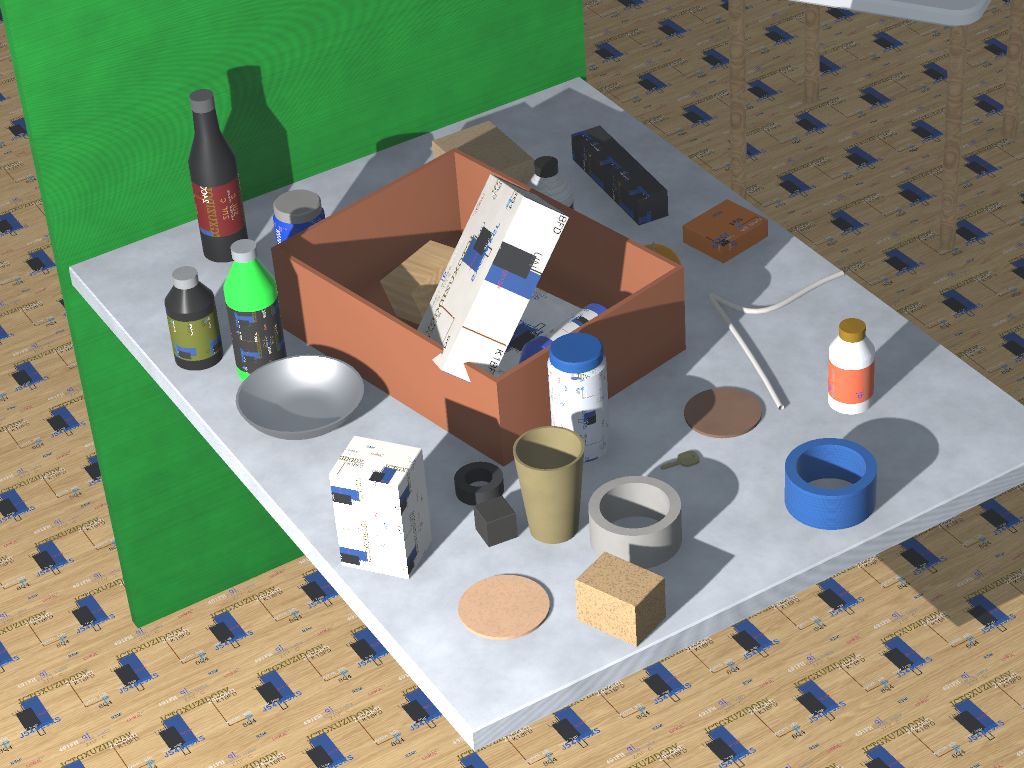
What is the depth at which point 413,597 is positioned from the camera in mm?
2595

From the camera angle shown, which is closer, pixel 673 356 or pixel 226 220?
pixel 673 356

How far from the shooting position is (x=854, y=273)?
4.112m

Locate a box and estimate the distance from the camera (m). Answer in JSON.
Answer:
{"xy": [620, 175], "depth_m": 3.156}

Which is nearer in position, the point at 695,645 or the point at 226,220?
the point at 226,220

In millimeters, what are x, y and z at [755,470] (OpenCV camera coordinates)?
(273, 97, 2727)

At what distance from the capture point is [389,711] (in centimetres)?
335.3

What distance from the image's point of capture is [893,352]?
2884 millimetres

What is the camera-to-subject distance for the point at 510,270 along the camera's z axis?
270.9 cm

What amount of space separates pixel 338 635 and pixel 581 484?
949 mm

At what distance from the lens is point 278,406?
9.415 feet

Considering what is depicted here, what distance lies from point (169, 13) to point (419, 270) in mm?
460

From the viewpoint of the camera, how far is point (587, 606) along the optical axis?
2526 mm

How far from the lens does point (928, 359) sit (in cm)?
286.9

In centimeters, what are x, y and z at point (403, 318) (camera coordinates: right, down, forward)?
(-13.3, -8.0, 297.9)

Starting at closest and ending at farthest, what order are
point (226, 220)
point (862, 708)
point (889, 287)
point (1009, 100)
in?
point (226, 220) < point (862, 708) < point (889, 287) < point (1009, 100)

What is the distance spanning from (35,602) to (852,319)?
1.417 meters

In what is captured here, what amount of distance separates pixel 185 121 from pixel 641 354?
70.1 cm
